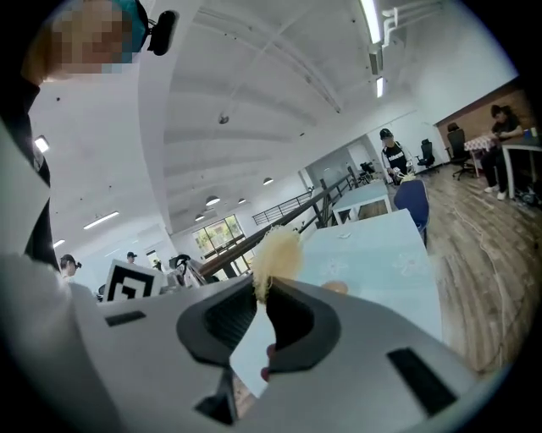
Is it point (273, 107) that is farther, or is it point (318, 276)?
point (273, 107)

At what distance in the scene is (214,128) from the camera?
2.89 m

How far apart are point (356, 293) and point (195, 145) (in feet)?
13.83

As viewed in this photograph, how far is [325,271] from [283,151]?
20.999 ft

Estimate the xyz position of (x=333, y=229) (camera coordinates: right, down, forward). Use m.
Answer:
(0.585, 0.119, 1.013)

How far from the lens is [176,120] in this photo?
2.02 meters

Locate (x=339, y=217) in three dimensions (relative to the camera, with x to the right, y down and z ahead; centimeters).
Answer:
(105.9, 2.9, 167.0)

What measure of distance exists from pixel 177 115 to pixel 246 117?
179.3 cm

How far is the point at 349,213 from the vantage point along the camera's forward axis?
8.701 ft

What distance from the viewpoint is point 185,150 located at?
3028 millimetres

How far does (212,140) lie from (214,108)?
1136 mm

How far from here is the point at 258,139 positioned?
14.253ft

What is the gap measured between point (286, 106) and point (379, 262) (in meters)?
4.28

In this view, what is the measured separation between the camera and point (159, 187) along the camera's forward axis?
1574 mm

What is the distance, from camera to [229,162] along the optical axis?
193.11 inches

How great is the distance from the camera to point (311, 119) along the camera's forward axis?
4.12 meters

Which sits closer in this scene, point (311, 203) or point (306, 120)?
point (311, 203)

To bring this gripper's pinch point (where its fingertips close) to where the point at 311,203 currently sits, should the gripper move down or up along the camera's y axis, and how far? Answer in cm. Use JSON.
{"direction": "up", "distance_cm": 21.2}

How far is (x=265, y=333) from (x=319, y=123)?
6368 mm

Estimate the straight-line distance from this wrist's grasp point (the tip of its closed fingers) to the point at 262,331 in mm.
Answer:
487

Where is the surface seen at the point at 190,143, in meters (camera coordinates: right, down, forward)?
(-1.995, -1.963, 2.908)

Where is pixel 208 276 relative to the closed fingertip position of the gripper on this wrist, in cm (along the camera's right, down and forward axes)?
(-32.9, 31.1, 58.5)

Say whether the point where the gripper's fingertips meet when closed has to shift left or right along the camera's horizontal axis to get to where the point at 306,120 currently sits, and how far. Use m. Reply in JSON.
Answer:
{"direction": "right", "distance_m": 1.626}

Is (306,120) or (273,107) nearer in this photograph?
(273,107)

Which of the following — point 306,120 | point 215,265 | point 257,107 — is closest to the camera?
point 215,265

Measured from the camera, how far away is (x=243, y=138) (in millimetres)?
3884

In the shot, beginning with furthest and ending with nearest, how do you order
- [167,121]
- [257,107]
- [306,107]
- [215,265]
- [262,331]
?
[306,107] > [257,107] > [167,121] > [215,265] > [262,331]
